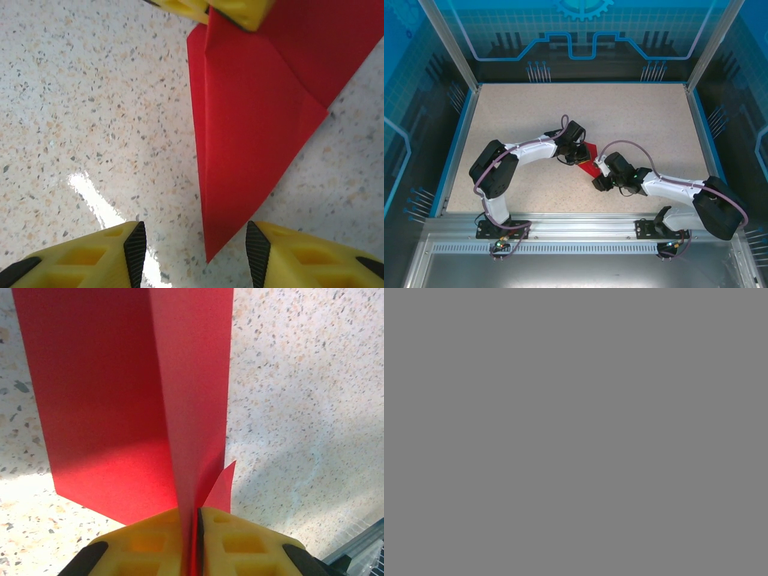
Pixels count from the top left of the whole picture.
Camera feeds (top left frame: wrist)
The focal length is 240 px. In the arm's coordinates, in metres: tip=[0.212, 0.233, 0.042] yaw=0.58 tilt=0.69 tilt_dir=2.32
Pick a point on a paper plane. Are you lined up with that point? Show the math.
Paper plane: at (246, 132)
Going straight down, the gripper lands at: (204, 225)
Error right in the picture ~ 0.023 m
Error up in the picture ~ 0.047 m
Picture right, in the arm's axes = (cos(yaw), sin(yaw)) = (cos(0.58), sin(0.58)) = (0.836, 0.548)
Picture up, in the arm's axes = (-sin(yaw), cos(yaw)) = (-0.548, 0.836)
Move = error right * picture right + error up * picture up = 0.023 * (0.836, 0.548) + 0.047 * (-0.548, 0.836) = (-0.007, 0.052) m
Goal = tip + move = (0.212, 0.233) + (-0.007, 0.052) = (0.205, 0.285) m
Distance to move = sqrt((-0.007)**2 + 0.052**2) = 0.052 m
Lined up (within 0.02 m)? 0.052 >= 0.02, so no
